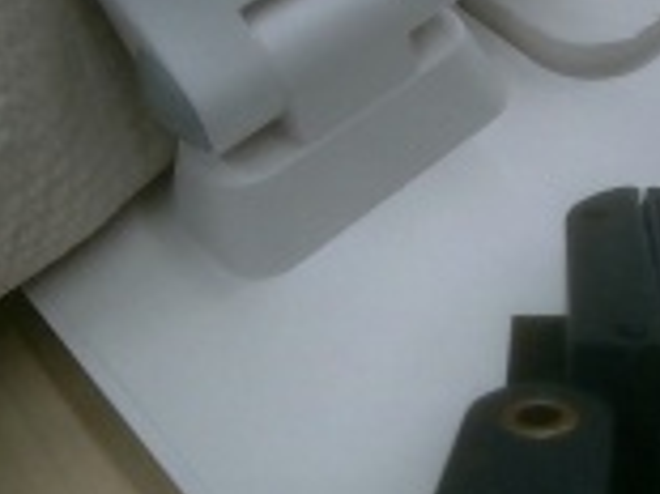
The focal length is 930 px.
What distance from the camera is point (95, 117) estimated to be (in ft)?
0.391

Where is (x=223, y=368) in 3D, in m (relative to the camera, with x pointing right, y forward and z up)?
(-0.012, 0.116, -0.014)

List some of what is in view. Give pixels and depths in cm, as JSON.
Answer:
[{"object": "hinge block", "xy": [338, 83], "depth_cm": 11.2}]

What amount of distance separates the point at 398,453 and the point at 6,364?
2.54 inches

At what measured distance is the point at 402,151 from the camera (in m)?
0.122

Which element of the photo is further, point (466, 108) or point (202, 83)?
point (466, 108)

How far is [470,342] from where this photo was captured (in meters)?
0.112

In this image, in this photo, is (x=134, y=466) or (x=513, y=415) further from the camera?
(x=134, y=466)

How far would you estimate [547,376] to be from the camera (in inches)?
3.15

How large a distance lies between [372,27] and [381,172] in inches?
0.79

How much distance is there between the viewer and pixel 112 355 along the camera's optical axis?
120mm

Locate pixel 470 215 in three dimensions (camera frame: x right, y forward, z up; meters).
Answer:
(0.019, 0.121, 0.004)

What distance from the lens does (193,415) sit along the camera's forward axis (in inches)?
4.49

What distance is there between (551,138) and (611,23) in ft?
0.070

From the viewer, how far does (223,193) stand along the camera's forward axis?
0.383 feet

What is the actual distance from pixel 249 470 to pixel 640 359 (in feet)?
0.168

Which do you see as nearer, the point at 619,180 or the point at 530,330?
the point at 530,330

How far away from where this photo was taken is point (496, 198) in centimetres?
12.2
